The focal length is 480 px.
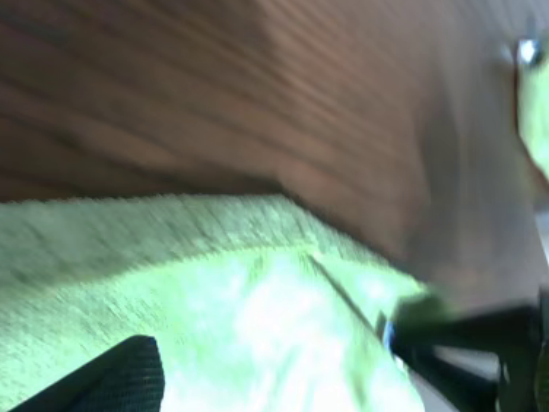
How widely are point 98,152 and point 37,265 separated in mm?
33

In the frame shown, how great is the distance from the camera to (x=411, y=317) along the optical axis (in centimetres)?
25.6

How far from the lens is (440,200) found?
0.32m

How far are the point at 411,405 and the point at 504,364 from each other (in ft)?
0.25

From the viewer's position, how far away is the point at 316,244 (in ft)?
0.69

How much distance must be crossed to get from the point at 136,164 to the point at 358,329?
142 millimetres

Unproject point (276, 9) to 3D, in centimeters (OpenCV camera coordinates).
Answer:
(0.1, -7.6, 18.2)

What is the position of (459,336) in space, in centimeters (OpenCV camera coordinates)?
(9.4, 6.6, 23.2)

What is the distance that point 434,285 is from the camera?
1.074 feet

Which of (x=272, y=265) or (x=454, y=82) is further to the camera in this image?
(x=454, y=82)

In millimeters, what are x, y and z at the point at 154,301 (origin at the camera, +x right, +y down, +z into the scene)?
(-37, 30, 157)

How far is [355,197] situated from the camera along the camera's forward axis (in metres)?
0.24

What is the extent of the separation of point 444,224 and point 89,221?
25.9 cm

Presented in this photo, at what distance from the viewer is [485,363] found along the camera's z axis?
10.30 inches

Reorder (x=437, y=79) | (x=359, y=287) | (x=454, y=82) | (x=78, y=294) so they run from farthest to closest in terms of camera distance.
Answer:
1. (x=454, y=82)
2. (x=437, y=79)
3. (x=359, y=287)
4. (x=78, y=294)

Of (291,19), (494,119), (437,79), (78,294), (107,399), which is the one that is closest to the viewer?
(107,399)

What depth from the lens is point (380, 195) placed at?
0.26 metres

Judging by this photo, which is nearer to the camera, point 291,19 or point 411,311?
point 291,19

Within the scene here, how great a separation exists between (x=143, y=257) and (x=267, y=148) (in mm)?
64

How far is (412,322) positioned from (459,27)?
8.11 inches

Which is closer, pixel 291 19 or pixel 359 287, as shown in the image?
pixel 291 19

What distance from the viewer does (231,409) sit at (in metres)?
0.18

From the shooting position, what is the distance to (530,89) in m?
0.43
